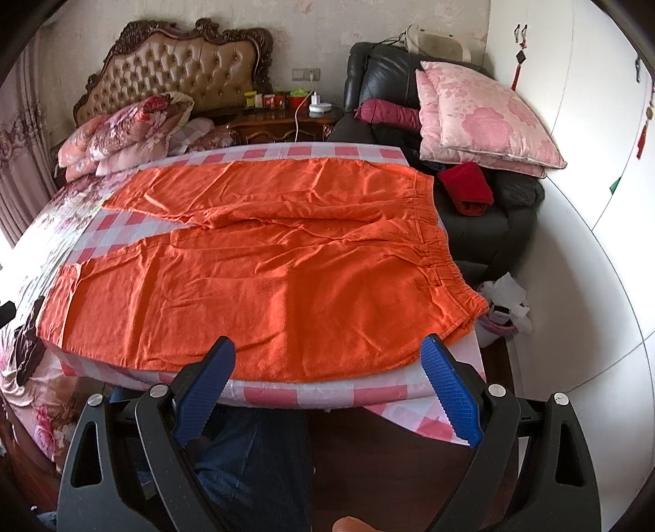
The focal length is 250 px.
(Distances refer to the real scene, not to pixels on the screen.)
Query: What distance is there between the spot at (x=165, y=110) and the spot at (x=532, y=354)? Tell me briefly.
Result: ~85.3 inches
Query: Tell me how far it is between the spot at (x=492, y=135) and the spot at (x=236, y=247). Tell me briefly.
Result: The distance is about 33.2 inches.
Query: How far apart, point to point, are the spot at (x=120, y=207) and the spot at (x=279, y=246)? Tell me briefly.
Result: Just about 18.3 inches.
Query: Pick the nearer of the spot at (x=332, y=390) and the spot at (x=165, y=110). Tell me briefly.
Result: Closer: the spot at (x=332, y=390)
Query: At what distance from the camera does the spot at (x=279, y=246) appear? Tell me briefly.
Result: It's 13.8 inches away.
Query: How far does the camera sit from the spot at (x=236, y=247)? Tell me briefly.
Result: About 13.9 inches from the camera.
